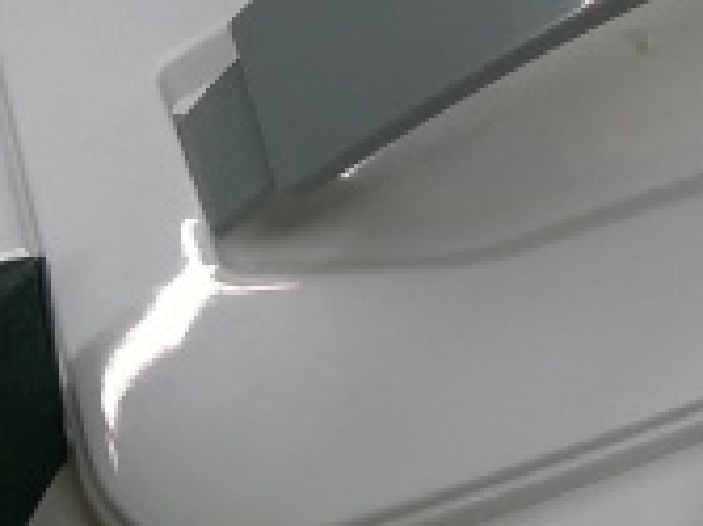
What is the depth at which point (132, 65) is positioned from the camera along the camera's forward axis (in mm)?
160

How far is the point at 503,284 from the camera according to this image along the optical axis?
4.65 inches

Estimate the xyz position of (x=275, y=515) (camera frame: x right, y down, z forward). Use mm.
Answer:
(-8, 27, 97)

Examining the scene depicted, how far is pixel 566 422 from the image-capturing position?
10.2cm

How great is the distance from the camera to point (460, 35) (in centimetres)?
9.2

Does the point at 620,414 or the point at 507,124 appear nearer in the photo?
the point at 620,414

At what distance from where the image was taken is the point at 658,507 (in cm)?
9.7

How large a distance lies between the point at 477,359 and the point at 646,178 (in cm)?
4.0

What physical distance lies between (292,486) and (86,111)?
0.08 meters

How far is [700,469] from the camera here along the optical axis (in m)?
0.10

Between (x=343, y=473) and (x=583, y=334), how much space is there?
0.04m

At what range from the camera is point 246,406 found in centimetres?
10.6

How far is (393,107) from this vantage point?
9.5 centimetres

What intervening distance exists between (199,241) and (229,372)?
2.4 cm

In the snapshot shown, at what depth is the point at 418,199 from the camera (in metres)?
0.13

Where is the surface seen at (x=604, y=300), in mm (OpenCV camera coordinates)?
(32, 5, 115)

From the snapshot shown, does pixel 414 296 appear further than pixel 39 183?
No

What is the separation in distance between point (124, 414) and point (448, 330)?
0.131 ft

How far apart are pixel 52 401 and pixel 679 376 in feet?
0.23

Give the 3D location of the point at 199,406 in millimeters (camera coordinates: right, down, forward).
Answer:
(-17, 16, 106)
